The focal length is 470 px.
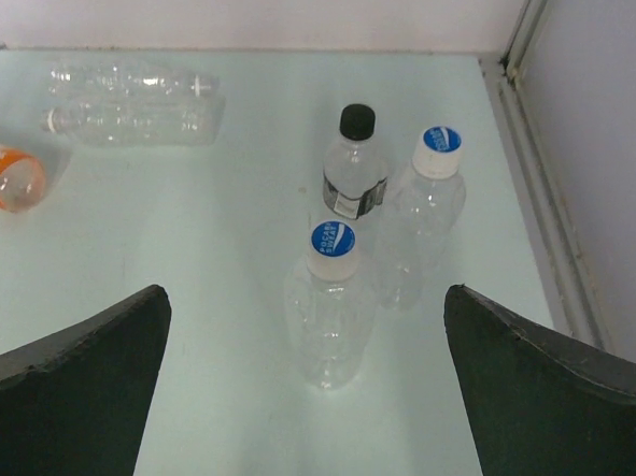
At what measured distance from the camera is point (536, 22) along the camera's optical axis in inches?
26.03

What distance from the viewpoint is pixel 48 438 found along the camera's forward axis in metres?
0.080

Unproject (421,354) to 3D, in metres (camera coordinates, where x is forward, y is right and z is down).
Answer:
(0.441, 0.098, 0.110)

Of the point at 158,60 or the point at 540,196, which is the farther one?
the point at 158,60

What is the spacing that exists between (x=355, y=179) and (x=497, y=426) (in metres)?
0.336

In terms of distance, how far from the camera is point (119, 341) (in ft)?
0.359

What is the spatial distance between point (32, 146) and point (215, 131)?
23.5cm

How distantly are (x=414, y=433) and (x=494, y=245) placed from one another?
223 millimetres

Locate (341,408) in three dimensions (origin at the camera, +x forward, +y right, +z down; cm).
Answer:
(41.2, 2.1, 15.2)

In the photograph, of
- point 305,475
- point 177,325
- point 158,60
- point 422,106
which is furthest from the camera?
point 158,60

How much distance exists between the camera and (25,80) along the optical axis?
25.85 inches

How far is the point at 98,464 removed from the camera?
0.323 feet

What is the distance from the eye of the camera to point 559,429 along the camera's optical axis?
8.1 cm

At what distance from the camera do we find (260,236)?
510 mm

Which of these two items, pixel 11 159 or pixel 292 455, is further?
pixel 11 159

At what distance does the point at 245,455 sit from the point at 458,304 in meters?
0.320

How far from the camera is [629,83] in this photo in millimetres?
477

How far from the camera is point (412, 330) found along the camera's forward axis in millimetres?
454

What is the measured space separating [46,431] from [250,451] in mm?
345

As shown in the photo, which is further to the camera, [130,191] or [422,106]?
[422,106]

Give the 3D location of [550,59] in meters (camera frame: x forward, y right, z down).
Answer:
(0.633, 0.316, -0.244)

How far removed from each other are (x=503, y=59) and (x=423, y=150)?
0.525 metres

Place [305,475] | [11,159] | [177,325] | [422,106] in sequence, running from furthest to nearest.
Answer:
[422,106]
[11,159]
[177,325]
[305,475]
